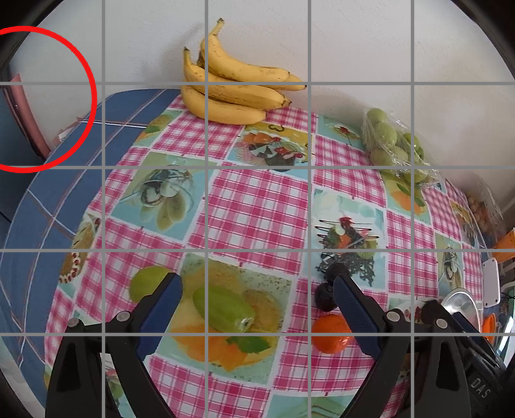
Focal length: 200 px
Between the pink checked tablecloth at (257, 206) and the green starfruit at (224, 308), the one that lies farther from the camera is the pink checked tablecloth.
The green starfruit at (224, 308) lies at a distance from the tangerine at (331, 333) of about 0.097 m.
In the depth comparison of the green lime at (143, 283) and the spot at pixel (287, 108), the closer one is the green lime at (143, 283).
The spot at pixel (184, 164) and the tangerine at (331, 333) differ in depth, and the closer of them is the tangerine at (331, 333).
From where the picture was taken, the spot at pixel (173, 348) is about 0.152 m away.
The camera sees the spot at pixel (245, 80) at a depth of 0.256 m.
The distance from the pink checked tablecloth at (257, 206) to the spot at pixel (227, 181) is 0.051 m.
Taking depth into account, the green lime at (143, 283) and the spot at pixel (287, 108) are 0.386 m apart.
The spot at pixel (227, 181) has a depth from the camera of 0.245 m.
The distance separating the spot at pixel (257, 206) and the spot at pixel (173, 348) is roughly 0.183 m.
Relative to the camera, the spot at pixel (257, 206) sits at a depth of 0.233 m.
